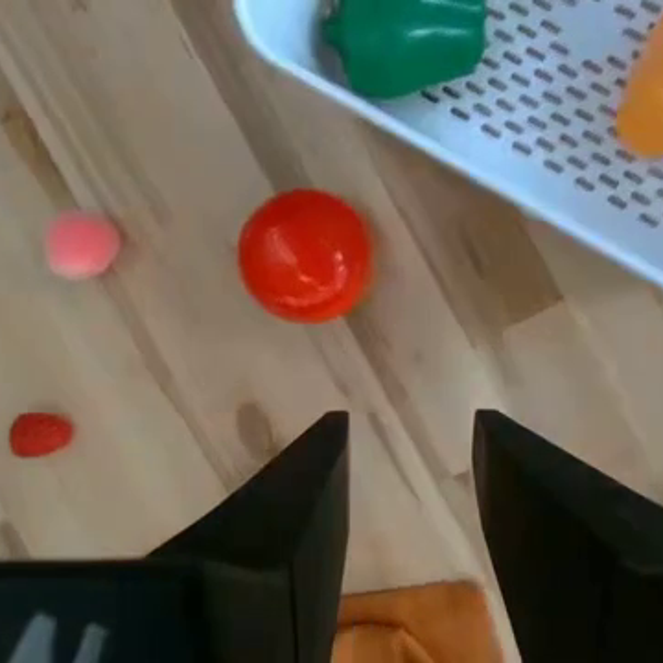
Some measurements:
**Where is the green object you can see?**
The green object is in the pale perforated basket.

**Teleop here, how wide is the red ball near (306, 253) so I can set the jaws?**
approx. 5.2 cm

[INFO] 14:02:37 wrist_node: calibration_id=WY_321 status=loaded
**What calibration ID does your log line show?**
The log line shows the calibration ID WY_321.

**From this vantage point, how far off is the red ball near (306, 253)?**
approx. 22.5 cm

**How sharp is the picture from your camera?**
The picture is somewhat soft and slightly blurry, though the main objects are still easy to make out.

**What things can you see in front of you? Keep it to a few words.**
Red ball-like object, pink ball, small red berry-like item, perforated basket, green and orange items, orange-brown item, gripper fingers.

